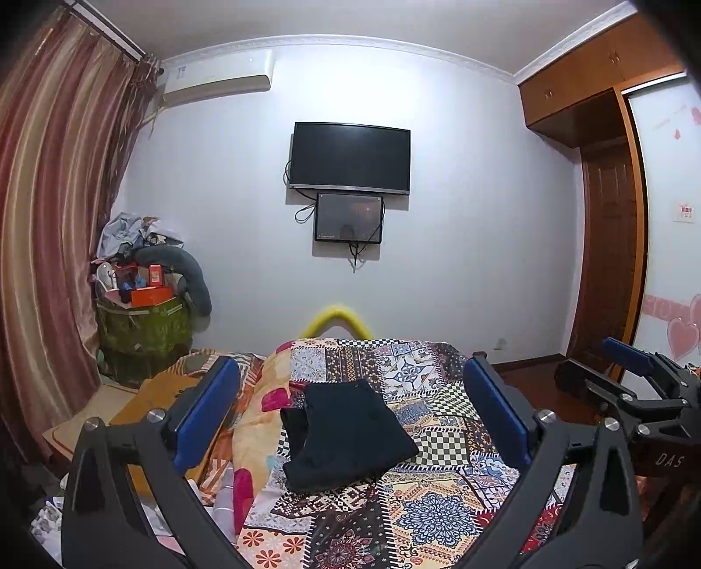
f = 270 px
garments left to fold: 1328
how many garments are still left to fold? There are 1328 garments left to fold.
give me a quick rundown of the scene It's a bedroom with a patterned patchwork cover on the bed and a dark garment lying on it. Two screens and an air conditioner are mounted on the white wall, with a striped curtain and a cluttered green container on the left. Wooden cabinets and a brown door are on the right, and robot arms with blue pads reach in from the bottom and right.
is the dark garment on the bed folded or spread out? folded, a bit loosely
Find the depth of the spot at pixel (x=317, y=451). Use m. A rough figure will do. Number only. 0.5
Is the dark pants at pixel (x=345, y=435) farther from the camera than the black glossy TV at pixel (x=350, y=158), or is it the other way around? black glossy TV
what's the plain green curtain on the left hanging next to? The curtain isn't plain green, it has reddish and beige vertical stripes, and it hangs next to the wall with the air conditioner.
